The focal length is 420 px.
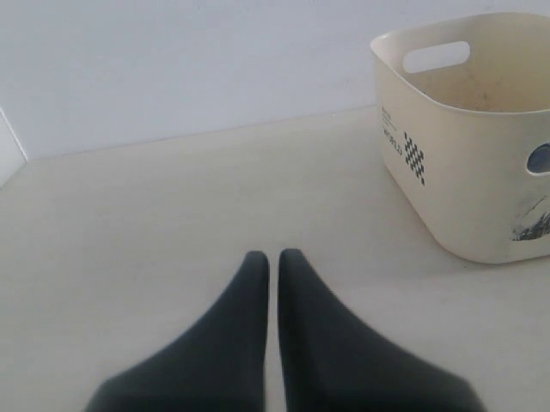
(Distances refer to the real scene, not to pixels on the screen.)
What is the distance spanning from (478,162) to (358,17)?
0.37 meters

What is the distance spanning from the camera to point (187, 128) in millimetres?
700

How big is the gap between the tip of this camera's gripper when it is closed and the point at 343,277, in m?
0.27

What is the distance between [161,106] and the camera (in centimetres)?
68.0

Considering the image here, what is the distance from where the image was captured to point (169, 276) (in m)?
0.42

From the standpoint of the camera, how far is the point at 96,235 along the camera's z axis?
0.51m

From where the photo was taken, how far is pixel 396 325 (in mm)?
328

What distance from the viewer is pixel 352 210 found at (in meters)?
0.46

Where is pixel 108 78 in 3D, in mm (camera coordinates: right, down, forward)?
(-253, -167, 656)

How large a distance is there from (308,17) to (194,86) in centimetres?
20.1

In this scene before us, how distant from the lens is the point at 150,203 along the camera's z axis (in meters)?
0.55

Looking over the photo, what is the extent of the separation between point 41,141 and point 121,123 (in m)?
0.14

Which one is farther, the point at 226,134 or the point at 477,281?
the point at 226,134

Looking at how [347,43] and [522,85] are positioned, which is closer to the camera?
[522,85]

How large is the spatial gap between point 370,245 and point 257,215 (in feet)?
0.46

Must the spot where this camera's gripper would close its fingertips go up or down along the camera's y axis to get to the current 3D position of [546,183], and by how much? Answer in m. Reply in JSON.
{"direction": "up", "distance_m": 0.035}

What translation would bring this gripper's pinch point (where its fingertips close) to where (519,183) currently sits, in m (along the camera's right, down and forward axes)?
(0.177, -0.035, 0.190)

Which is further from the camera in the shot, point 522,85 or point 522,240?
point 522,85

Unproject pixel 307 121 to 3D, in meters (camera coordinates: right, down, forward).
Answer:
(0.054, -0.105, 0.677)

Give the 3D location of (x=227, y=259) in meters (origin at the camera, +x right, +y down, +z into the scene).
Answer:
(-0.047, 0.074, 0.429)

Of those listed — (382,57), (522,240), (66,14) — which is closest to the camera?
(522,240)

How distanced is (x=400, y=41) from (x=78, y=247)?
1.420 feet

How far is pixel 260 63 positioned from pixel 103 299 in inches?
15.87

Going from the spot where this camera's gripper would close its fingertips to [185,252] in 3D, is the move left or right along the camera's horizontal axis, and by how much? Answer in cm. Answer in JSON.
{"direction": "left", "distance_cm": 9.6}

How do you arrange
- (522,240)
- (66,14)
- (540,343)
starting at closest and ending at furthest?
(540,343), (522,240), (66,14)

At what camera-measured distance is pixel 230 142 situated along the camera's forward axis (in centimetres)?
66.1

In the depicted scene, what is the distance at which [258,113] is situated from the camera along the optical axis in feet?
2.25
